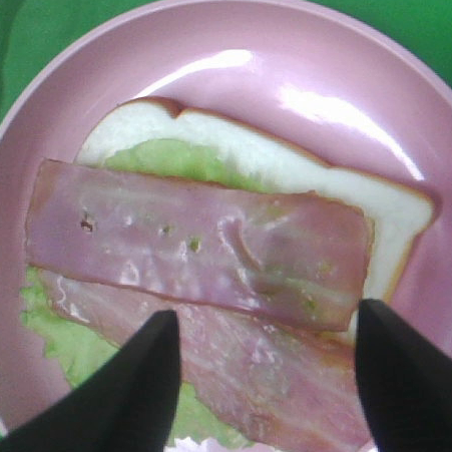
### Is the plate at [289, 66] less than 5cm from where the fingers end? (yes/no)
no

